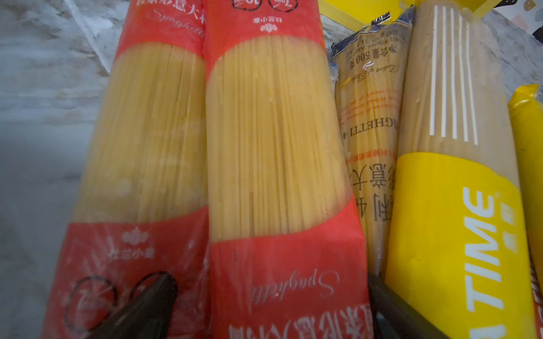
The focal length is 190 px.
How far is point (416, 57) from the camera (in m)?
0.133
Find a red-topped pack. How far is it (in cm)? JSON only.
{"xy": [238, 20], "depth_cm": 11.6}
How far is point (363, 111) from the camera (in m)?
0.137
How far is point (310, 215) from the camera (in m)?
0.082
